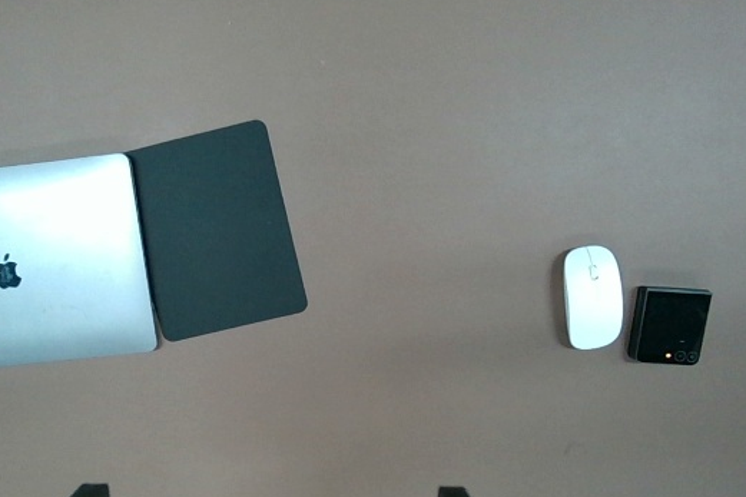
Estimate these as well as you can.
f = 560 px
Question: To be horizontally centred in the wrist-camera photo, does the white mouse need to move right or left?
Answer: left

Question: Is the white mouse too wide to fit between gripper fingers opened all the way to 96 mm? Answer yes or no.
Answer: No

